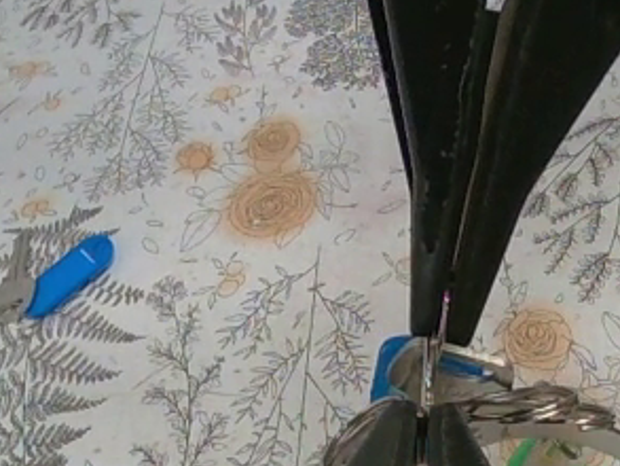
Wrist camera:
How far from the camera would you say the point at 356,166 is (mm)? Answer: 386 mm
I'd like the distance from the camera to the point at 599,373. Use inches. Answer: 11.1 in
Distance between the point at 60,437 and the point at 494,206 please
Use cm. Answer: 24.7 cm
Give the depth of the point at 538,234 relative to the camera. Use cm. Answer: 33.2 cm
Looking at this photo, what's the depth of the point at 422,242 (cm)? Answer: 14.5 cm
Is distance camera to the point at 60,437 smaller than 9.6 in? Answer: nope
